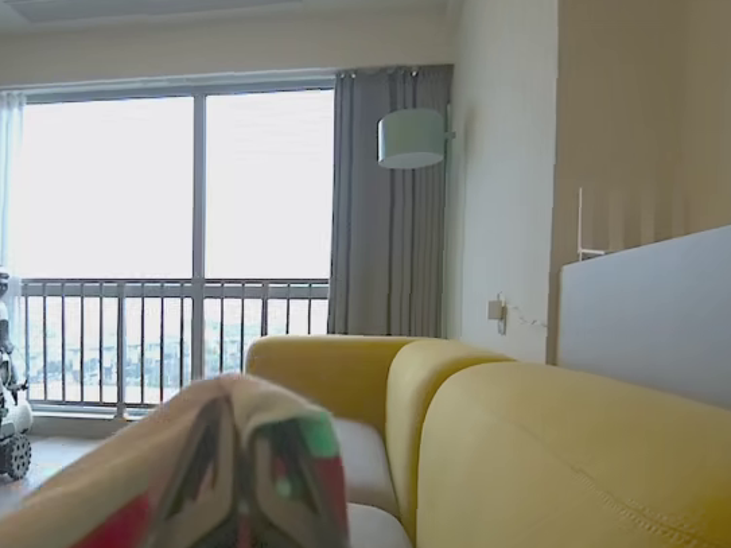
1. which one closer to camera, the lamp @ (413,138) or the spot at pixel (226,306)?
Pretty sure it's the lamp @ (413,138).
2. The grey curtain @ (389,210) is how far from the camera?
It's 12.6 ft away.
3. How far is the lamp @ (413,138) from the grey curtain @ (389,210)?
Looks like 2.1 ft.
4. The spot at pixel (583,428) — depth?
Roughly 2.2 ft from the viewpoint.
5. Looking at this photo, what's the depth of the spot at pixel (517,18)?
Looks like 7.6 ft.
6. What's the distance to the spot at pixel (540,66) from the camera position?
Looks like 6.5 ft.
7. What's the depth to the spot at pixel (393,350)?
Depth: 9.1 ft.
